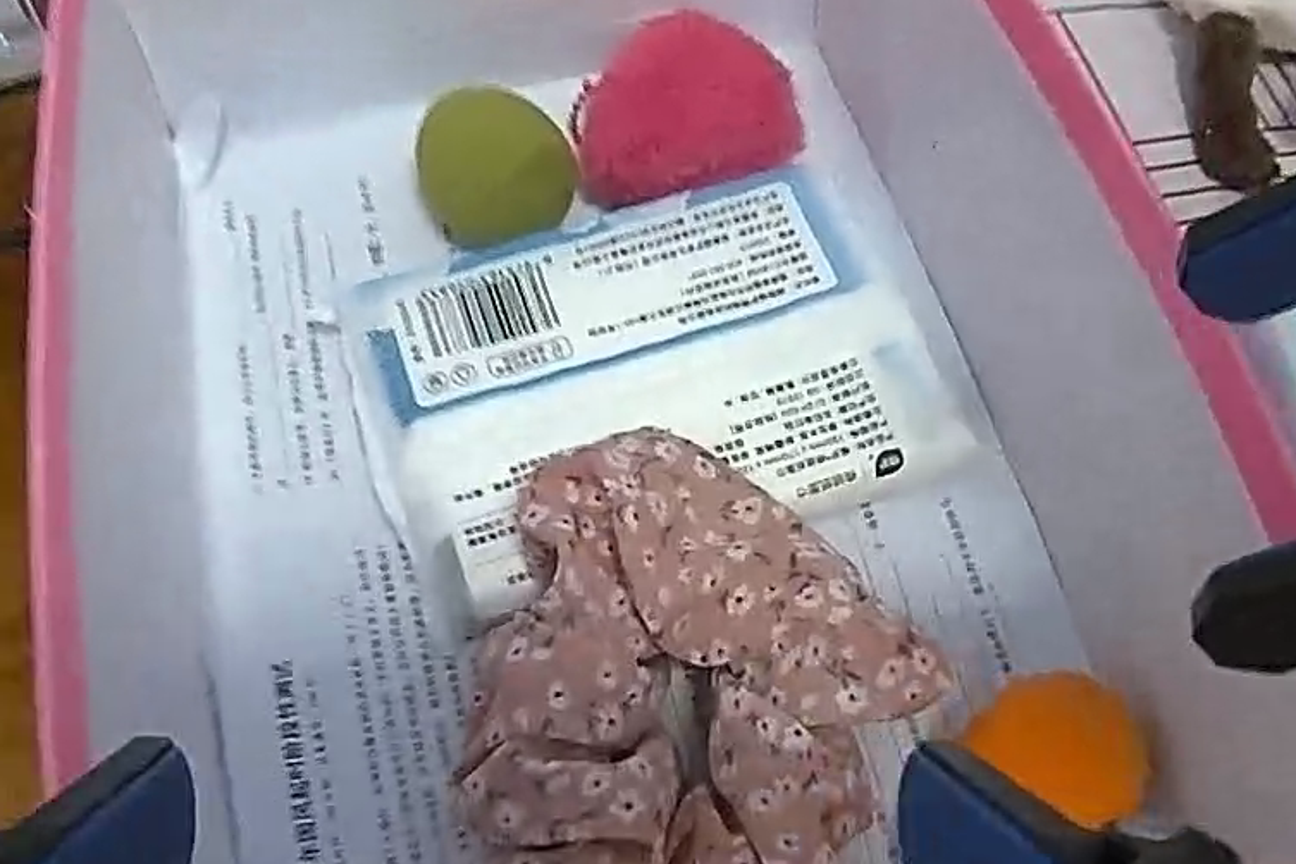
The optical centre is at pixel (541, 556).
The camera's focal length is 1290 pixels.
Tell me the coordinates of the crumpled floral scrunchie in the camera's frame of reference, where the axes are x right, y up, z forward, in millimetres. -> [29, -54, 260]
Camera-frame coordinates of the flat plastic pack (x right, y up, z forward), in millimetres? -> [27, 32, 310]
Roughly where is the fuzzy red puff relative to the camera, in millimetres? Use x right, y up, z forward for the axes and give x, y, z. -> [40, 91, 329]
